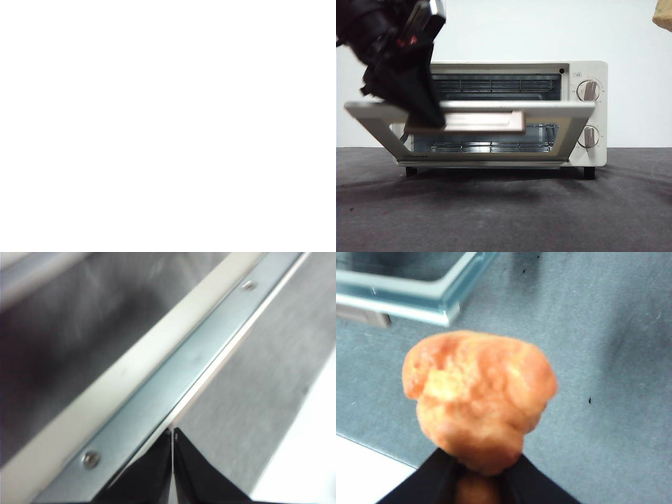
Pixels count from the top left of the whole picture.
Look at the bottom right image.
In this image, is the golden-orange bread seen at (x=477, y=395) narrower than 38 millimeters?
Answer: No
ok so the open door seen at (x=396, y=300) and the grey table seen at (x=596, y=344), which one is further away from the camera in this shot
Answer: grey table
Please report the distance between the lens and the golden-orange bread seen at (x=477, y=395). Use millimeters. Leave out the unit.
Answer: 86
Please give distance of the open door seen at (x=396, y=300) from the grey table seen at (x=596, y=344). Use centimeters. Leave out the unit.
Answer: 20.0
